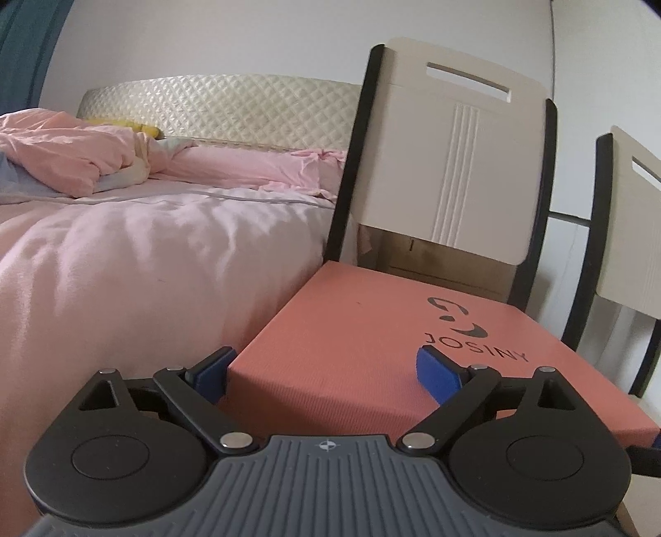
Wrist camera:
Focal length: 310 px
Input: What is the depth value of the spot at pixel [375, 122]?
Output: Around 16.8 in.
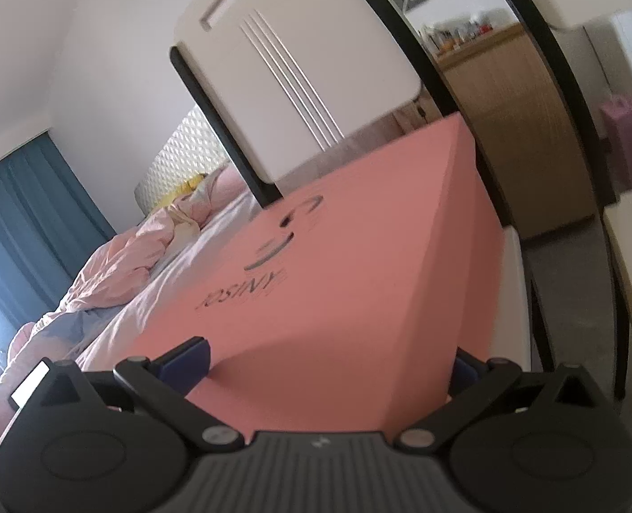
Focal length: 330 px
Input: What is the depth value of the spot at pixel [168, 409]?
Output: Around 2.5 in.
